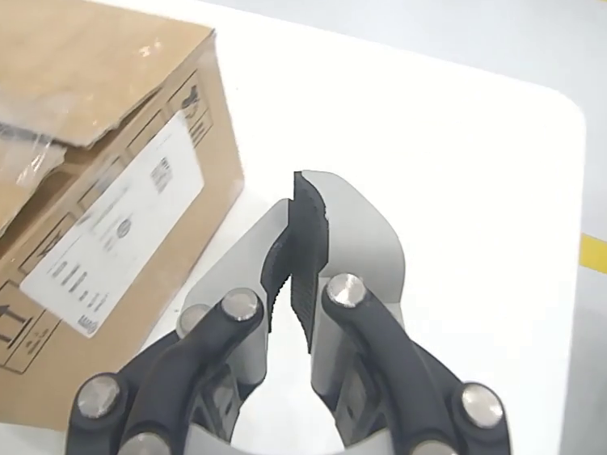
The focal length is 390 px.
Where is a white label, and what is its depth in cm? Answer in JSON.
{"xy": [113, 229], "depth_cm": 22.3}
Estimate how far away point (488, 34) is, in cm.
156.0
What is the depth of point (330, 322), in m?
0.089
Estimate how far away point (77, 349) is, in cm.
22.6
